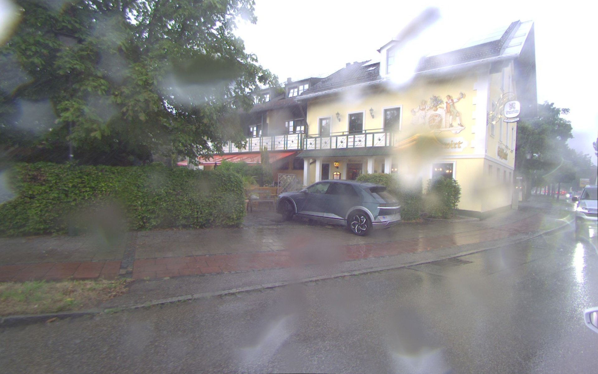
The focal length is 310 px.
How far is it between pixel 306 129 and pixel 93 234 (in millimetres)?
15303

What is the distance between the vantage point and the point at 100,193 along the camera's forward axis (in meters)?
7.36

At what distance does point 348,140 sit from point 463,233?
7.33 meters

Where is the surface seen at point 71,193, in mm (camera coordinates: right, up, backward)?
(-5293, -85, -7058)

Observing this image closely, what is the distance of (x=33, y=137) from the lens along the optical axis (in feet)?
22.4

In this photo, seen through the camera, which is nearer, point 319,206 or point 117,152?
point 117,152

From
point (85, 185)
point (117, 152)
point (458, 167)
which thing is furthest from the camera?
point (458, 167)

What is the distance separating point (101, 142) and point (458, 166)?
14.7m

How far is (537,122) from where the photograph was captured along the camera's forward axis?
1026 inches

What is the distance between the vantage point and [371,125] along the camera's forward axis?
17.6 m

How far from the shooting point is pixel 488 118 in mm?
15056

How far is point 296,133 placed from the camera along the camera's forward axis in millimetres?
20529

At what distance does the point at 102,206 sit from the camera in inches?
293

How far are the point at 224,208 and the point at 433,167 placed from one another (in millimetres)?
11250

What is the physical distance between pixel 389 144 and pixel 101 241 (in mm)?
13119

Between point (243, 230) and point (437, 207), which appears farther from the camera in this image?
point (437, 207)

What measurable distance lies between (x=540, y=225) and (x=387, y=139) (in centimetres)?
731

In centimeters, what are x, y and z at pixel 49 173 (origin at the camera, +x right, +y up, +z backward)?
(-562, 34, -684)

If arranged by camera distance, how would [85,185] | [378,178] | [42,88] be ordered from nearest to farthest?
1. [85,185]
2. [42,88]
3. [378,178]

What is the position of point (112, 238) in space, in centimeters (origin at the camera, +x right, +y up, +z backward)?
(-435, -109, -708)

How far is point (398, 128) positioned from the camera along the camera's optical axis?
16.6 meters

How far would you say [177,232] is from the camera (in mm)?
7928

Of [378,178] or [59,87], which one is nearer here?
[59,87]
